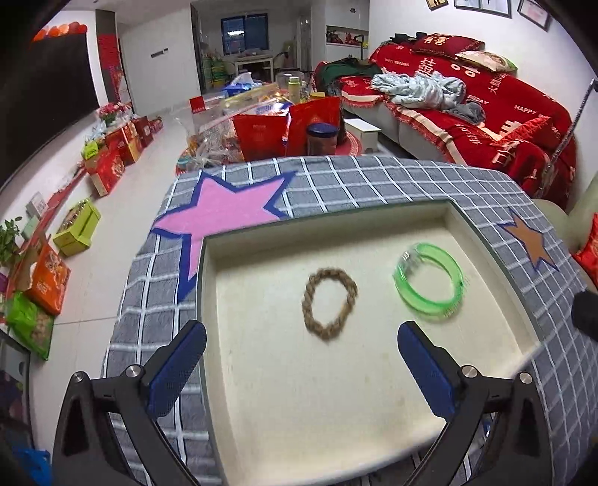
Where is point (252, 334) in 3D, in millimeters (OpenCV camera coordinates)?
(-40, 64, 178)

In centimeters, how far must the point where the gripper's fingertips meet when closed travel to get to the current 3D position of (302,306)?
6.0

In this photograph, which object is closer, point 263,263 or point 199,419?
point 199,419

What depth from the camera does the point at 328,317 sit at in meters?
0.185

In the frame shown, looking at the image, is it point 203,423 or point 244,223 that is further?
point 244,223

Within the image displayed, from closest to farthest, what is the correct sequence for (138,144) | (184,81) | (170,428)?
(170,428), (138,144), (184,81)

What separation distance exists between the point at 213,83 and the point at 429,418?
5.863 metres

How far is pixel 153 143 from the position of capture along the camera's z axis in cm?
202.9

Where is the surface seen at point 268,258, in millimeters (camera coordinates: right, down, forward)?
(-32, 2, 225)

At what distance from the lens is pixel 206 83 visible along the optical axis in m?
3.580

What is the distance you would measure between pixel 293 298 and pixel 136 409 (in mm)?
160

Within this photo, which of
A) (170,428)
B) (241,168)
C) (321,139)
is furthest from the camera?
(321,139)

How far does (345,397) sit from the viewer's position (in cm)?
14.3

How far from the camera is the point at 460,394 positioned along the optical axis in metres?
0.054

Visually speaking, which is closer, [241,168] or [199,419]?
[199,419]

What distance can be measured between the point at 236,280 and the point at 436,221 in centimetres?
24.6

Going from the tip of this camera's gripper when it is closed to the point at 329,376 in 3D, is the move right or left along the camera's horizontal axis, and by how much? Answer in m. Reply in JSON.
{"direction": "right", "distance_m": 0.021}

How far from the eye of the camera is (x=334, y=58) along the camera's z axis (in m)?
3.002

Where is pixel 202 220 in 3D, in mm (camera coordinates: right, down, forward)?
(-126, -45, 271)

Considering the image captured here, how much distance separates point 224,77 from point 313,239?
588.2cm

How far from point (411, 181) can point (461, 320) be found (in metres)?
0.245

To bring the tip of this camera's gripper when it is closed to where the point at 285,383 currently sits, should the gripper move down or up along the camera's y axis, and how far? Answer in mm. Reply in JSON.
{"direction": "down", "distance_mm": 59}

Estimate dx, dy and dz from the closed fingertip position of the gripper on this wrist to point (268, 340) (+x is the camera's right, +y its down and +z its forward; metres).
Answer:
(-0.026, 0.032, 0.044)

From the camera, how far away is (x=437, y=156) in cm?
100.9

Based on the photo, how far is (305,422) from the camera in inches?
5.21

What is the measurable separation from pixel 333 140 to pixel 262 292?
58.2 cm

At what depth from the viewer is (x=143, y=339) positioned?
0.169 meters
